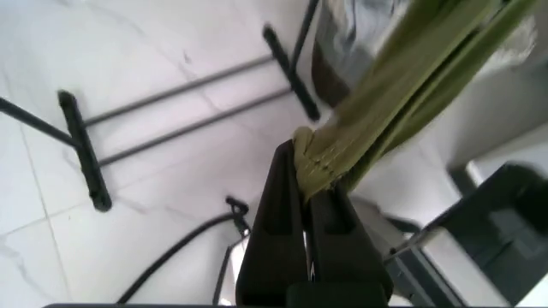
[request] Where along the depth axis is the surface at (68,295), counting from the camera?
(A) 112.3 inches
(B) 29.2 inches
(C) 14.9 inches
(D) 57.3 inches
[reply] (B)
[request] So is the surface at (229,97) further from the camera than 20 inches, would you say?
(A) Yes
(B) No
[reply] (A)
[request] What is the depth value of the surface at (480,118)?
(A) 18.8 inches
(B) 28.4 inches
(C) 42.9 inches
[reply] (C)
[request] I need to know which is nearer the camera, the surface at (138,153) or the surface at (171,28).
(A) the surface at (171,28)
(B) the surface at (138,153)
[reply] (B)
